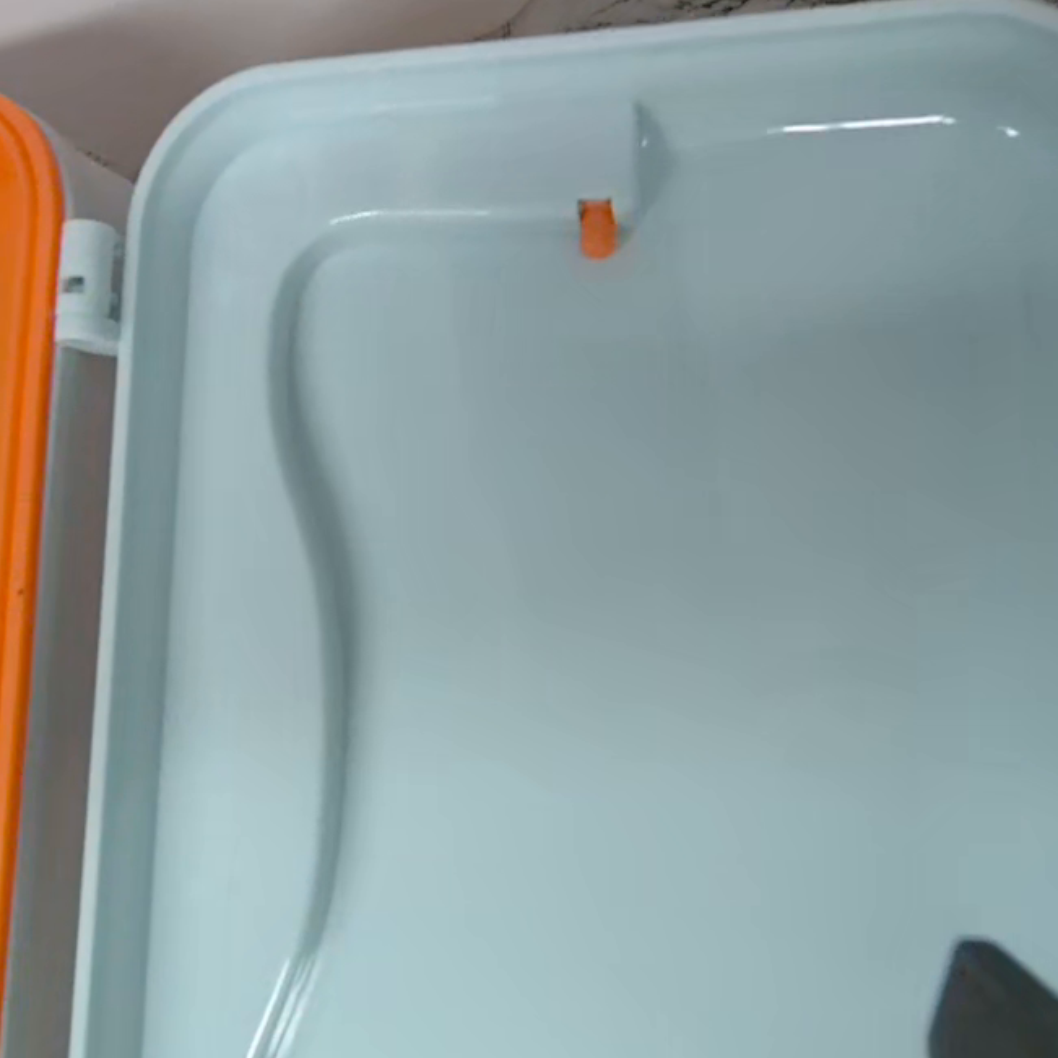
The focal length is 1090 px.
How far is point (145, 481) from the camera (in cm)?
18.7
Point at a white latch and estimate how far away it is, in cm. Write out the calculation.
Position in the image: (85, 239)
Edges: (88, 220), (88, 351)
Size in pixels = 351 − 220 = 131 px
Physical size ≈ 2.1 cm
Distance = focal length × physical size ÷ size in pixels = 1090 × 2.1 ÷ 131 = 17.5 cm
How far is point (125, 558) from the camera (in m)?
0.183
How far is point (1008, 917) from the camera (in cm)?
15.7
